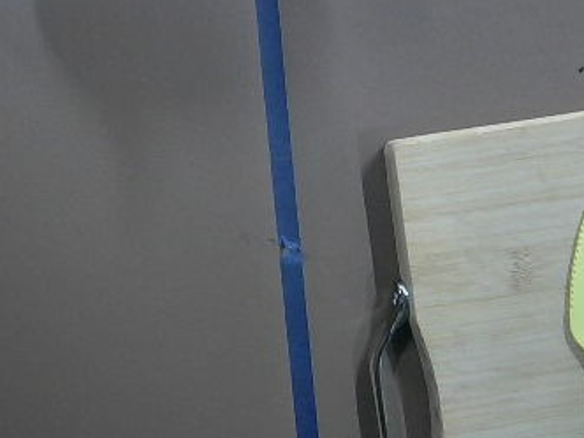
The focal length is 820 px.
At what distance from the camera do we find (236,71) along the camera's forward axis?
1.181 ft

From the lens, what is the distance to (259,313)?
0.37 m

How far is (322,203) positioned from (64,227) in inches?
4.55

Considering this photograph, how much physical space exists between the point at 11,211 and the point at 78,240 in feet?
0.10

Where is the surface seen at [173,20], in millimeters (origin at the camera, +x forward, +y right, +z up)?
(356, -52, 88)

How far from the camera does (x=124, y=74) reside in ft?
1.17

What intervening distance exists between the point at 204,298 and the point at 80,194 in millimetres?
72

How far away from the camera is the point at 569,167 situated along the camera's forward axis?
362mm

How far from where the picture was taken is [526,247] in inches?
14.33

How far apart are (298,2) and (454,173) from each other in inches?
3.99

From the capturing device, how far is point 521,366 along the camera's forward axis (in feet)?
1.21

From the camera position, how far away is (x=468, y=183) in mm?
360

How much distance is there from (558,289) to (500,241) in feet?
0.11

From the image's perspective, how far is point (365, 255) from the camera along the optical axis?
1.215ft

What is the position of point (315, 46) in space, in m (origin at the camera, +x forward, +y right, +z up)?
(0.362, 0.010, 0.076)

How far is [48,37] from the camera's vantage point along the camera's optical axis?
352 mm

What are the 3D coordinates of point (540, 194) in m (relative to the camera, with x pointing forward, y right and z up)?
(0.362, 0.107, 0.011)

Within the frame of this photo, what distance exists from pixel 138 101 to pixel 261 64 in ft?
0.19
